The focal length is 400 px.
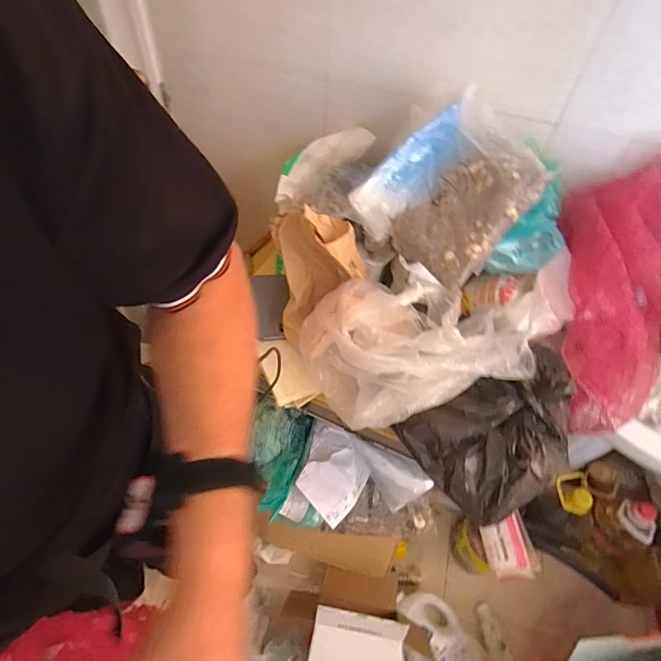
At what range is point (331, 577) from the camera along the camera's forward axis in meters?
1.228

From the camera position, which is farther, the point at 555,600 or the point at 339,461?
the point at 555,600

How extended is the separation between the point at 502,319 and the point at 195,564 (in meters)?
0.582

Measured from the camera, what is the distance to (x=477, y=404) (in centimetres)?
61.3

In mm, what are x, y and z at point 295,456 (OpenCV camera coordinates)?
(-74, 267, 889)

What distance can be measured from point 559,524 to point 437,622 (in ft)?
1.447

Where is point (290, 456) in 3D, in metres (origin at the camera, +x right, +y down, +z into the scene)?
(-0.084, 0.267, 0.888)

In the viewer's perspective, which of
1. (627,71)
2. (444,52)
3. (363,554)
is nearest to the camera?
(627,71)

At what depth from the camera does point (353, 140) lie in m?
0.805

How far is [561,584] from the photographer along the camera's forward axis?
4.100ft

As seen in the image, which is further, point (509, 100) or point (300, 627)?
point (300, 627)

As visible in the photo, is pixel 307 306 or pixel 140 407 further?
pixel 307 306

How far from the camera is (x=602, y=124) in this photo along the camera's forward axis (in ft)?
2.204

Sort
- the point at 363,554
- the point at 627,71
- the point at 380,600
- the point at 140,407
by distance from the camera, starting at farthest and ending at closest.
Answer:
1. the point at 380,600
2. the point at 363,554
3. the point at 627,71
4. the point at 140,407

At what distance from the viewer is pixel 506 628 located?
120.5 centimetres

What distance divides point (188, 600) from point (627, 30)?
89.0cm

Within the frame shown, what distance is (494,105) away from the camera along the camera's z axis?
2.335 ft

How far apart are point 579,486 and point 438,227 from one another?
0.946 m

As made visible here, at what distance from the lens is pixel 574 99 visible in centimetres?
65.9

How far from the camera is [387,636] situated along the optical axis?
957 mm

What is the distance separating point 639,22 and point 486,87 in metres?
0.230

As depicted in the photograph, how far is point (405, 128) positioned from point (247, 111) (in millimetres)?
383

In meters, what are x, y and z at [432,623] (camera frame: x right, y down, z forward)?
(0.285, 0.806, 1.160)
